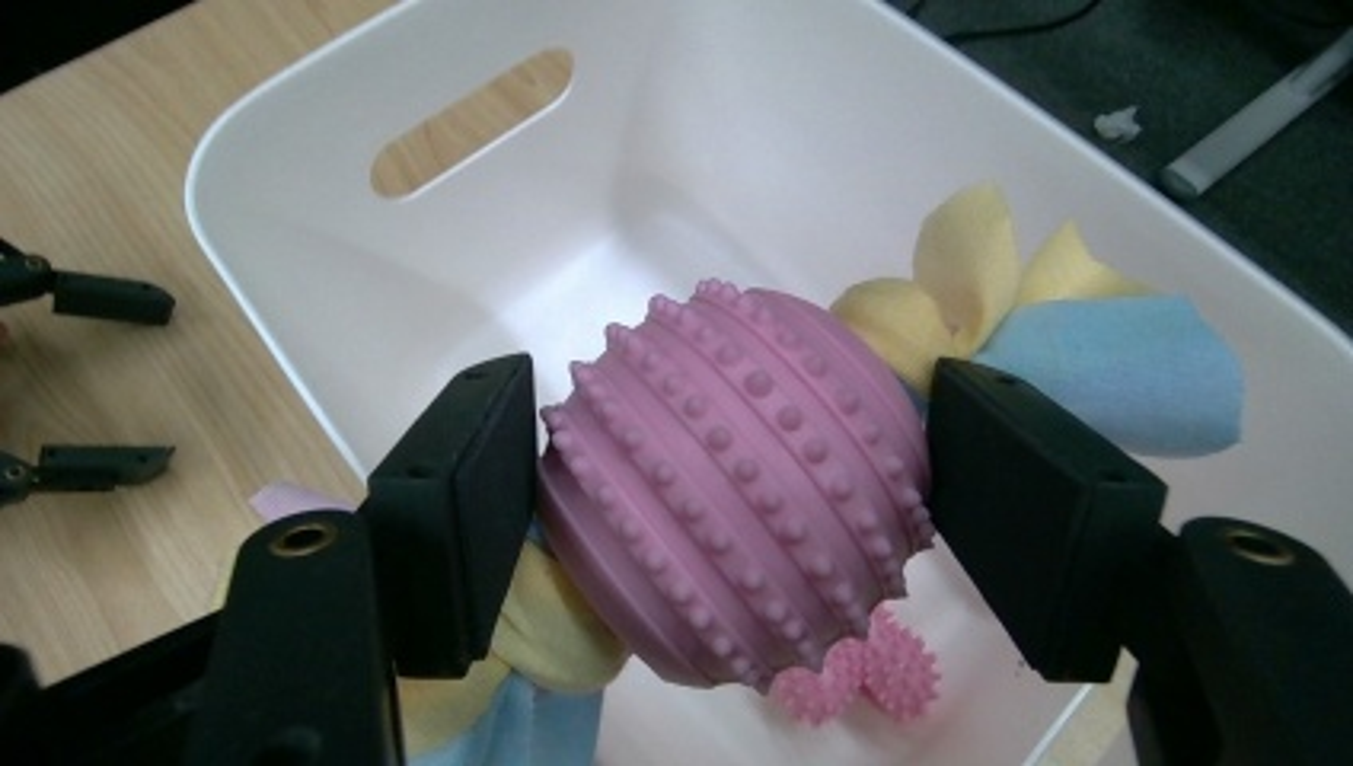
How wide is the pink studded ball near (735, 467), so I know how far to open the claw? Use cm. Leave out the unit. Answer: 4.8
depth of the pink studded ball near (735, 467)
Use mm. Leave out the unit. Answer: 82
